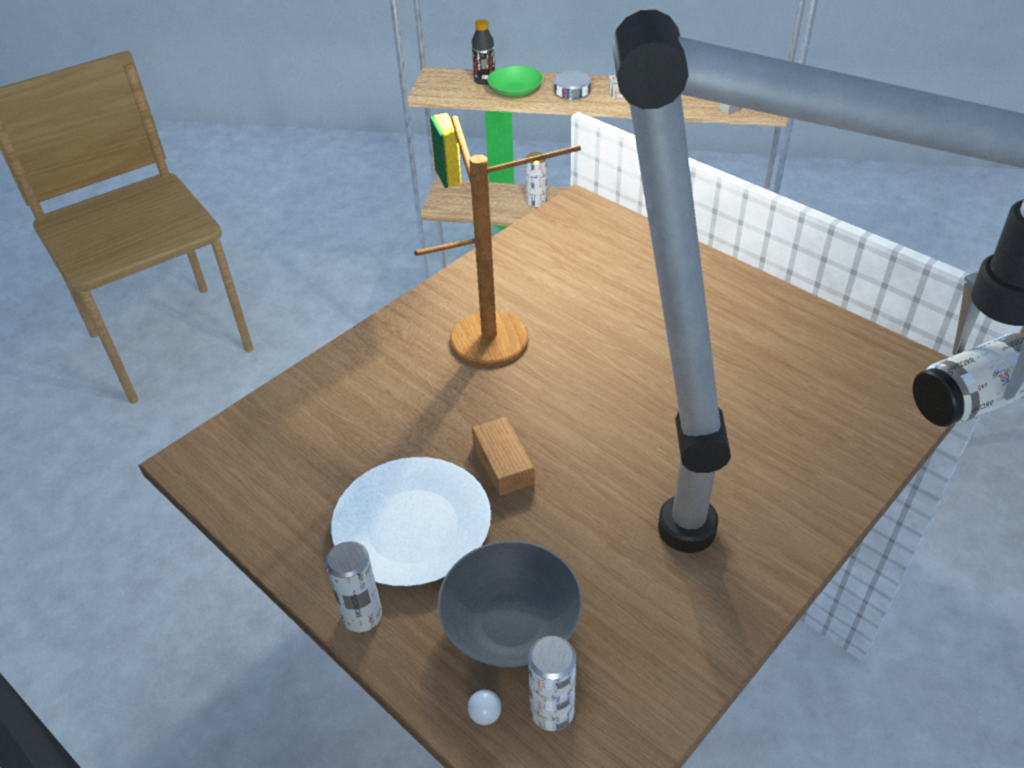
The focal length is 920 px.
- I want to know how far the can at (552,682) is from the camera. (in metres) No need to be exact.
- 1.0 m
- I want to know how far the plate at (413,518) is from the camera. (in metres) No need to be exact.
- 1.3 m
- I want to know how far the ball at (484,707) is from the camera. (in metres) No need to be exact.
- 1.1 m
